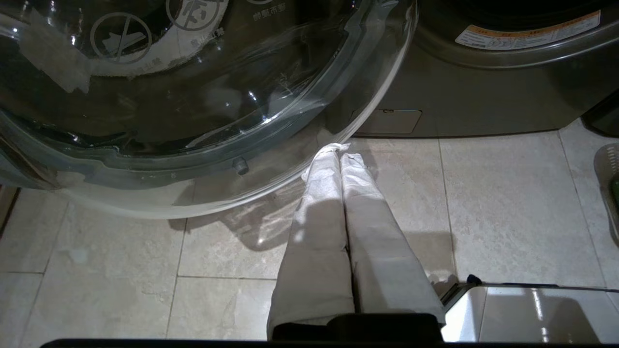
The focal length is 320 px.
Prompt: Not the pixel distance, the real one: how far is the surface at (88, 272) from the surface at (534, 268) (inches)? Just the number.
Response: 42.5

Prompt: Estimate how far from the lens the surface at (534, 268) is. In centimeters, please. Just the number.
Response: 73.5

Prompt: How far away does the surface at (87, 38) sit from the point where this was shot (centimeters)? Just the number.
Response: 28.9

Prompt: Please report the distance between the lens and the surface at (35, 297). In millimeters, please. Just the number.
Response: 780

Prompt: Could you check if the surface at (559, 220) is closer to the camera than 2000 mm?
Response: yes

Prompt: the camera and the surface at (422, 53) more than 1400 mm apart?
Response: no

